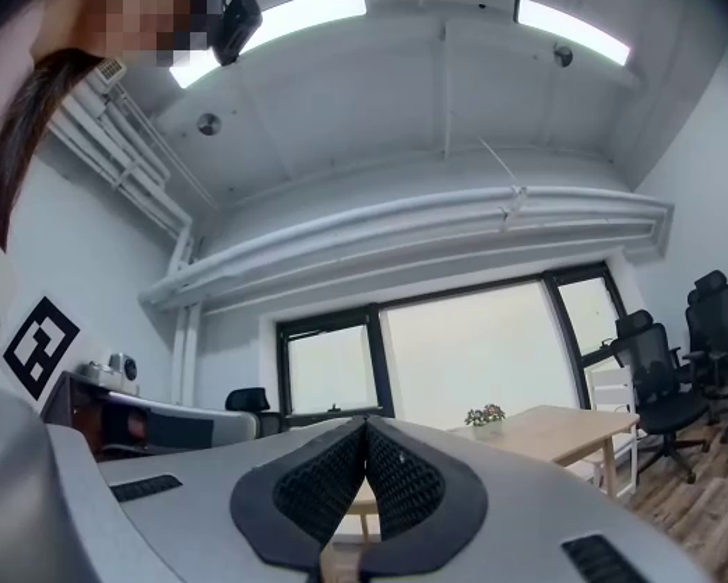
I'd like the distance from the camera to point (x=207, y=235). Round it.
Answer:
2.1 metres
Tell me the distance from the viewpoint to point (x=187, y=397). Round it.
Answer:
1.3 metres
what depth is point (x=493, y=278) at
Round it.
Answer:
1.7 metres
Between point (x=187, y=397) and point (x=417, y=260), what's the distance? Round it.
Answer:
2.2 metres
